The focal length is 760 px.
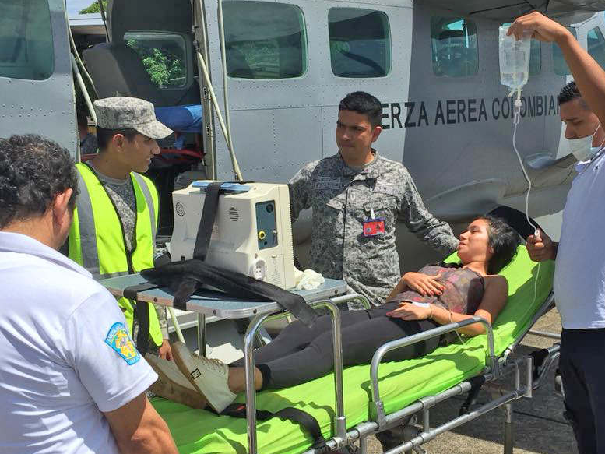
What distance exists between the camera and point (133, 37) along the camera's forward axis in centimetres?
702

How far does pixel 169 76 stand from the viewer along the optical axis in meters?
6.99

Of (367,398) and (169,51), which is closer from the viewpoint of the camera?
(367,398)

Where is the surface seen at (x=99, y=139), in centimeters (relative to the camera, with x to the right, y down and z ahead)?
(-98, -42, 374)

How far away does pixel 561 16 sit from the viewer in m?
7.86

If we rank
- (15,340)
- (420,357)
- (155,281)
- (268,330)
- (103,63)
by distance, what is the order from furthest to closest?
(103,63) → (268,330) → (420,357) → (155,281) → (15,340)

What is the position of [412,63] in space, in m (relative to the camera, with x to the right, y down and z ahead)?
(1.00, -1.49, 6.80)

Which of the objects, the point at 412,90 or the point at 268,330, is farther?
the point at 412,90

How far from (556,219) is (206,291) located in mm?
6646

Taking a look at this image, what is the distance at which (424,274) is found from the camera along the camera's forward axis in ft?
15.1

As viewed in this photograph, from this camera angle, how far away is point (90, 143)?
5.89m

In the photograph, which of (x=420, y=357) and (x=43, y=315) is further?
(x=420, y=357)

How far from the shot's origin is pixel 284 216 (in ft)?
10.1

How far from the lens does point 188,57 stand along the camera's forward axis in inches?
276

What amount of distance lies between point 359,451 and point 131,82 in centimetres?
433

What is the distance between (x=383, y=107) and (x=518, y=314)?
9.62ft

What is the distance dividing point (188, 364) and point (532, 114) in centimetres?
585

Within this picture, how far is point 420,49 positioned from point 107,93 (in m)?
2.79

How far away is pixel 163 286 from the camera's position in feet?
9.77

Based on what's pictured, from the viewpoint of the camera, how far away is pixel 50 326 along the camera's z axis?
6.06ft

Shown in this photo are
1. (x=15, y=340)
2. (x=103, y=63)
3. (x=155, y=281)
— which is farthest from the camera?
(x=103, y=63)

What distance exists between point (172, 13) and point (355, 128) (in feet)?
11.1

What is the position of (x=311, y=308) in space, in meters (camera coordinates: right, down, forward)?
(0.04, 0.31, 2.91)
